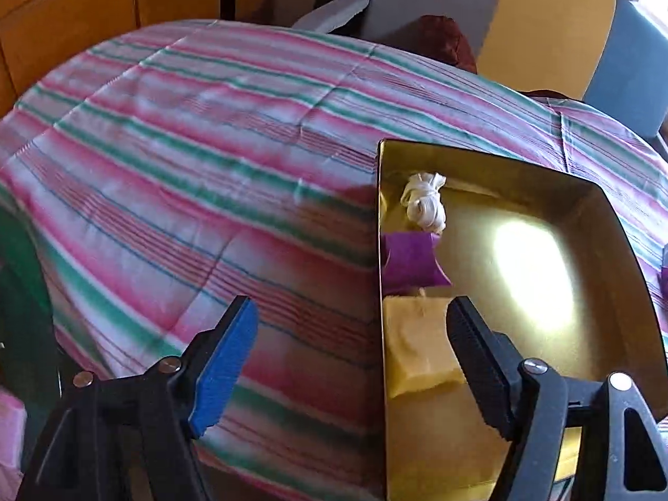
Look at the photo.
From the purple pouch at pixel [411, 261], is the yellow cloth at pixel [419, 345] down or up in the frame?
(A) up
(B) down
(B)
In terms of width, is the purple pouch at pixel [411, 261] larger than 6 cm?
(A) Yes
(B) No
(B)
